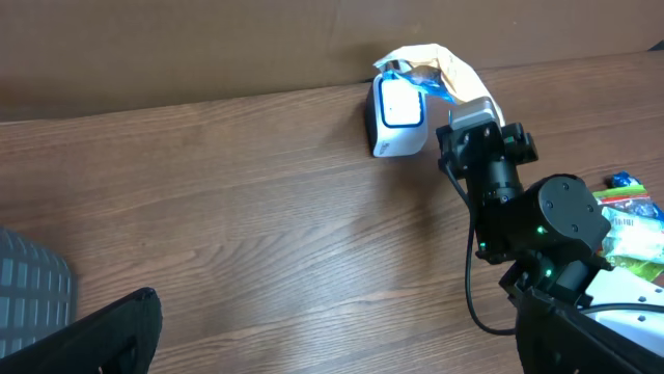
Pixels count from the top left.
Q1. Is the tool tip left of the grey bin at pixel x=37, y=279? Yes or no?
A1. no

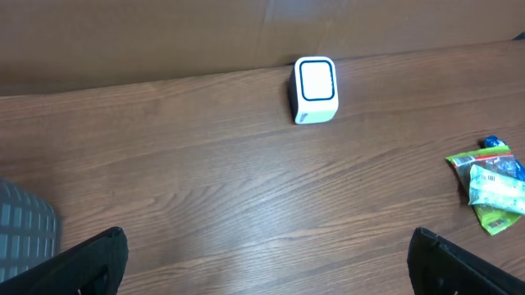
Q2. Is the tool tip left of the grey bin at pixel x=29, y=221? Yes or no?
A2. no

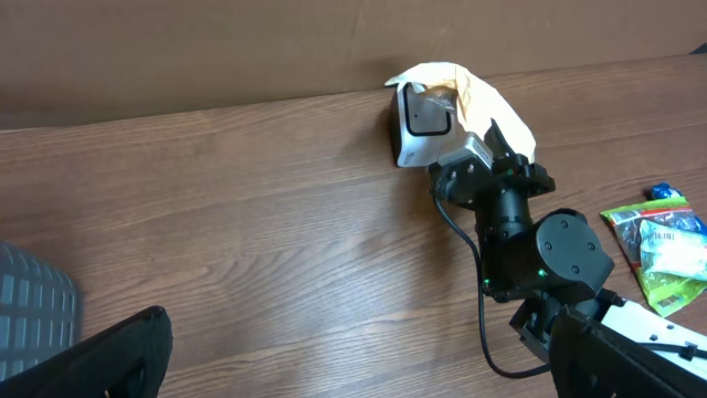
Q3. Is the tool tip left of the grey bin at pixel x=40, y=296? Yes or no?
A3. no

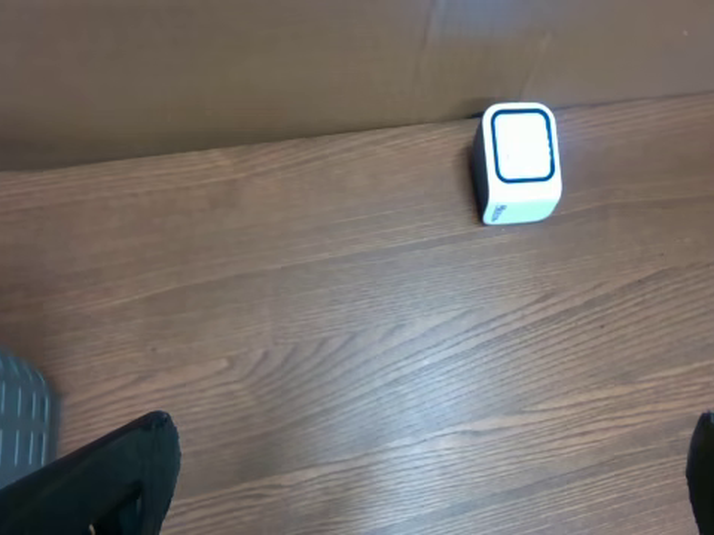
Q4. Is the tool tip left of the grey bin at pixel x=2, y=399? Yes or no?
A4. no

